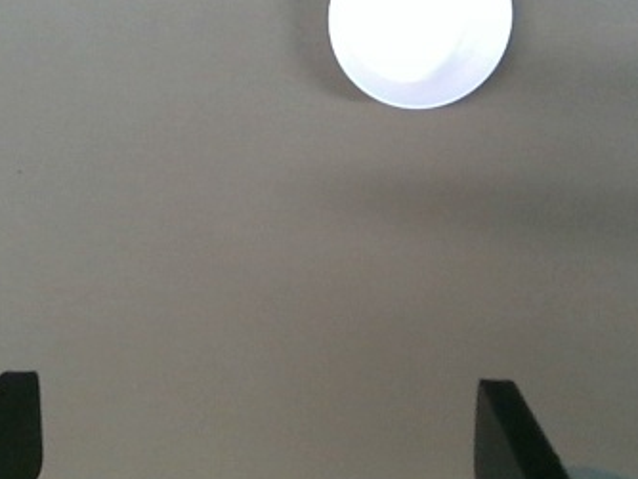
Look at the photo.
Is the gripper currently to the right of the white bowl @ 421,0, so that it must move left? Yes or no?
no
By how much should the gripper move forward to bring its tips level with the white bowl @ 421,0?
The white bowl @ 421,0 is 36.2 centimeters ahead.
